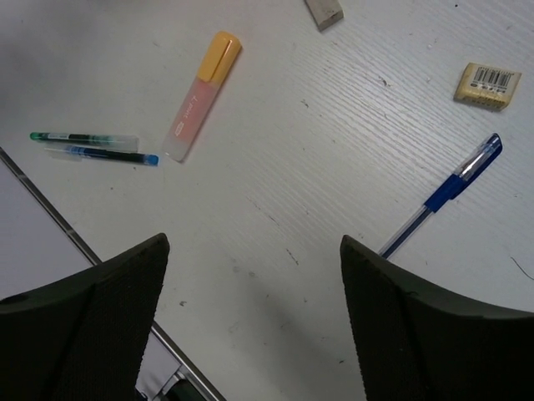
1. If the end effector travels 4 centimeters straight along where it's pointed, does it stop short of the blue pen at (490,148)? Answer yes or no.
yes
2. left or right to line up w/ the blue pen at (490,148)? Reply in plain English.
In the photo, the blue pen at (490,148) is found to the right of the gripper.
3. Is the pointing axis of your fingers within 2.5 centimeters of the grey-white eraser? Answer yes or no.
no
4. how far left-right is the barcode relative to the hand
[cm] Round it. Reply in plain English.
The lateral shift required before the jaws line up with the barcode is 15 centimeters right.
